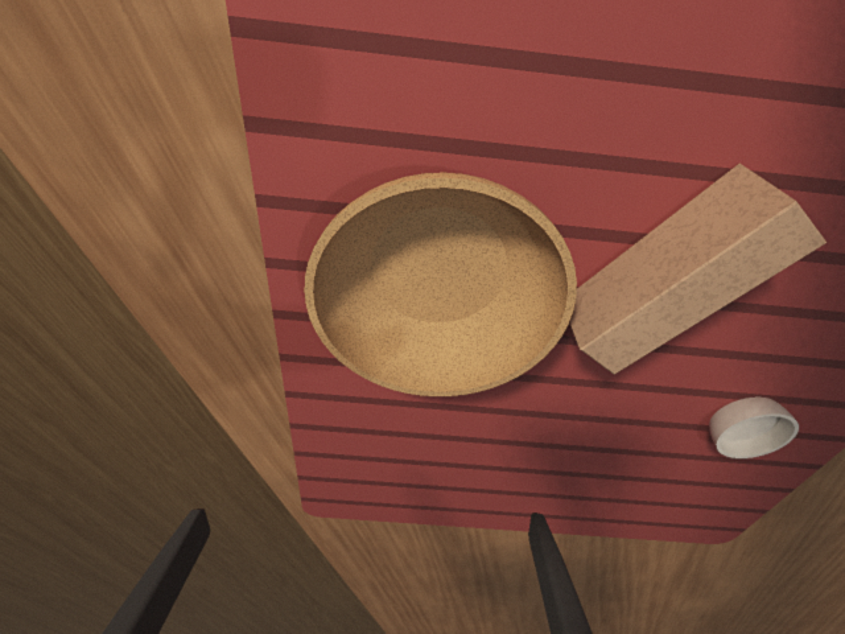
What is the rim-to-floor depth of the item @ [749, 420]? about 1.2 centimeters
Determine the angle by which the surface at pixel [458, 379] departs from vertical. about 14 degrees
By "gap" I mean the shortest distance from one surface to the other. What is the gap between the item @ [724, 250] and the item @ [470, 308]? about 0.9 centimeters
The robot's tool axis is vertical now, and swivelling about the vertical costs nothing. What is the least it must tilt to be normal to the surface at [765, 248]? about 0 degrees
